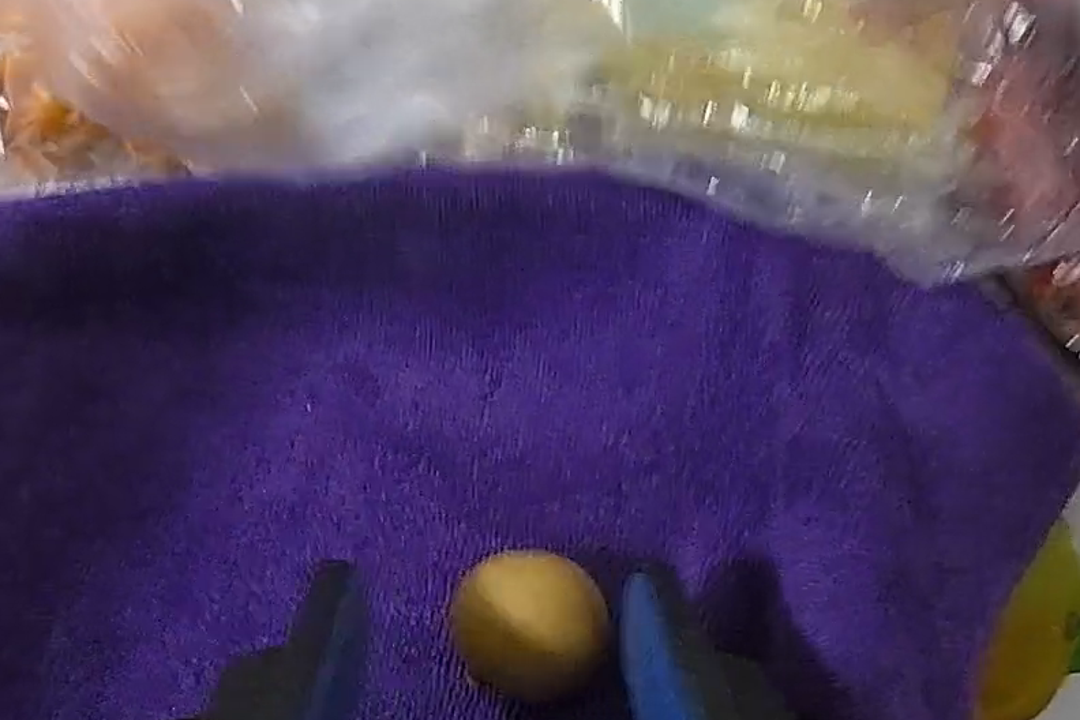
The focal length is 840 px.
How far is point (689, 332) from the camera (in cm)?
15.9
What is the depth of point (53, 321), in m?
0.198
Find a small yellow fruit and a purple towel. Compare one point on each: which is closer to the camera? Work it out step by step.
Small yellow fruit: pixel (529, 617), depth ≈ 12.4 cm
Purple towel: pixel (97, 426), depth ≈ 18.1 cm
Compare the depths: 12.4 < 18.1
Closer to the camera: small yellow fruit
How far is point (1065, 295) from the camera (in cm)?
14.8
